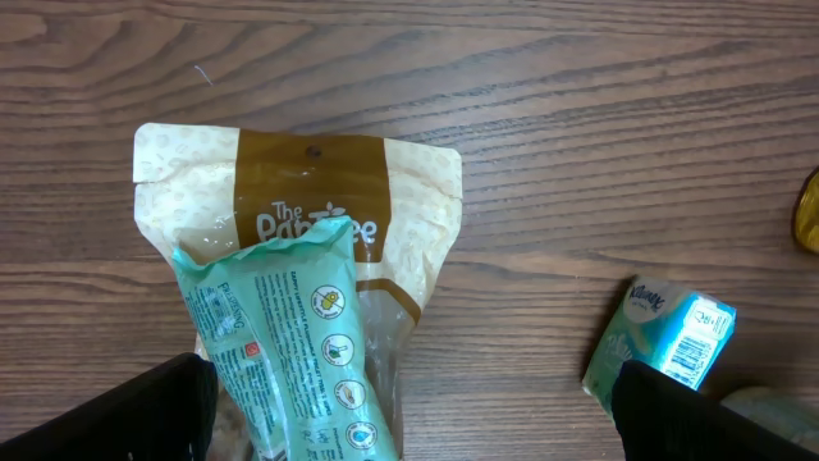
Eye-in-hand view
Seen from the gripper's frame, the fingertips reach the brown-and-cream pouch seen at (307, 192) by moving 4.5 centimeters to the left, 0.6 centimeters up and 10.2 centimeters forward.
Straight-line range from the fingertips to the green packet seen at (288, 346): 8.1 centimeters.
